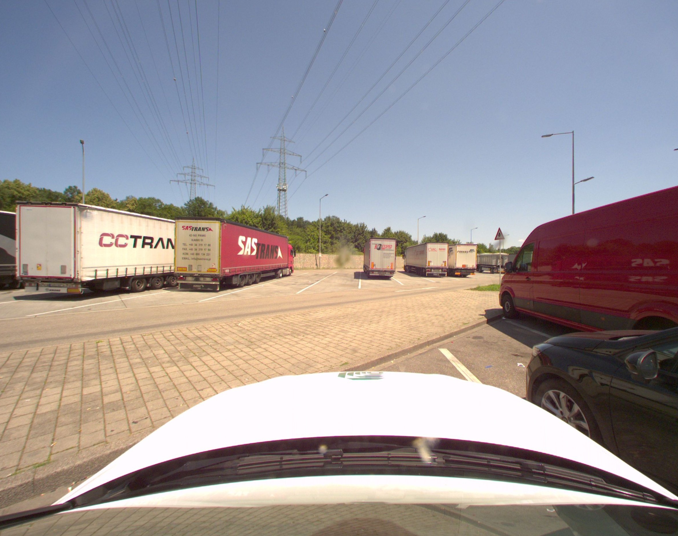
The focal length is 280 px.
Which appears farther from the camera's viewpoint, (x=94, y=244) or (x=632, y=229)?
(x=94, y=244)

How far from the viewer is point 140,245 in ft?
50.2

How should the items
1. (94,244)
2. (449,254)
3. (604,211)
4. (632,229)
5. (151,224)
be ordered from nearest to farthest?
(632,229), (604,211), (94,244), (151,224), (449,254)

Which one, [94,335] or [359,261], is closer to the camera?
[94,335]

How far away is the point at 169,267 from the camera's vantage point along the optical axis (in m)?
17.5

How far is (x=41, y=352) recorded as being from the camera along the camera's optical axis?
190 inches

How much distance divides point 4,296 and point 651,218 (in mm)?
22124

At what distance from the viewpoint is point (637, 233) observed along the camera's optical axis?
3.77m

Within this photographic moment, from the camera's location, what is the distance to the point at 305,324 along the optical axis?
22.3 ft

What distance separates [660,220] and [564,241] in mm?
1960

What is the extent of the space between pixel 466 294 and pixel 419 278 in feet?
55.3

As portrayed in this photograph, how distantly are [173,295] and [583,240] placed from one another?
640 inches

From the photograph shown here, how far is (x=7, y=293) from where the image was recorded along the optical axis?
47.9 ft

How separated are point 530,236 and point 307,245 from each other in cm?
4559

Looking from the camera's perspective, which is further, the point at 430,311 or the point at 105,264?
the point at 105,264

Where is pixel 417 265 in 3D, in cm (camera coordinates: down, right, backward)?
(-31, 1040, -3572)

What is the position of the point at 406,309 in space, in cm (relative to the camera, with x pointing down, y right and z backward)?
(130, 218, -882)

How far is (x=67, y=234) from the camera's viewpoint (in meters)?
12.2

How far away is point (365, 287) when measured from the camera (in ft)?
64.4

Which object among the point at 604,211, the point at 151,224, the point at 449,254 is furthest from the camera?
the point at 449,254

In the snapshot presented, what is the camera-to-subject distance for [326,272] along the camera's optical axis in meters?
40.1

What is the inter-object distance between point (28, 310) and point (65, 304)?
1.22m

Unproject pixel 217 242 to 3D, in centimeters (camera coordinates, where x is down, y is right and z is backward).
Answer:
(-133, -631, -1515)
